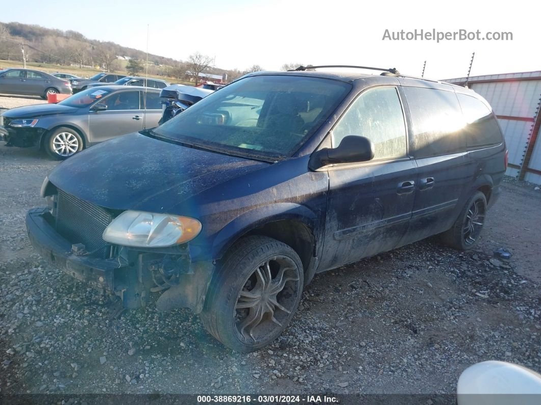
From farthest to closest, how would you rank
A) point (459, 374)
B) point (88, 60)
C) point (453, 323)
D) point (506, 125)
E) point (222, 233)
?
point (88, 60), point (506, 125), point (453, 323), point (459, 374), point (222, 233)

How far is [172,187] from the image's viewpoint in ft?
7.65

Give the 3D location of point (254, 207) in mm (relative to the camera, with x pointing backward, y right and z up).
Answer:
(-2406, -97, -32)

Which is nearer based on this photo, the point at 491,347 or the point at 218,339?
the point at 218,339

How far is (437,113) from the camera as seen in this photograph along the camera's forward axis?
3848mm

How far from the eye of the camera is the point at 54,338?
8.40ft

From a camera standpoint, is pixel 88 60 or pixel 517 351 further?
pixel 88 60

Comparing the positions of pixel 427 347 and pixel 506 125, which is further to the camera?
pixel 506 125

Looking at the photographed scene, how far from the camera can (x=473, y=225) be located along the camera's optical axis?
4.75 meters

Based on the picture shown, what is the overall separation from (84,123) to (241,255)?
6.53 meters

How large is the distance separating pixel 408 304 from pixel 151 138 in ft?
8.87

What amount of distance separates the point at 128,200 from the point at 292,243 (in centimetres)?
120

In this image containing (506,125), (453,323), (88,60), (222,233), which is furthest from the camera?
(88,60)

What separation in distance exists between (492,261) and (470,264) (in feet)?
1.13

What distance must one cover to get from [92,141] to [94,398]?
658cm

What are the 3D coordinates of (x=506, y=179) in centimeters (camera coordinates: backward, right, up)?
(-1055, 646, 64)

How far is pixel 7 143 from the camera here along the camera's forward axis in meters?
7.19

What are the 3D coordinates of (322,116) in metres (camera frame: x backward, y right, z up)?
(-2.92, 0.40, 0.65)

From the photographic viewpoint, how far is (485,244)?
17.0 ft

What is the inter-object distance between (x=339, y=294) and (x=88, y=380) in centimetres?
211

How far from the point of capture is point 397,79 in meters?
3.57

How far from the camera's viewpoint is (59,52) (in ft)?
189

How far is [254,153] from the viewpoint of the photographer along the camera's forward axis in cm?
278
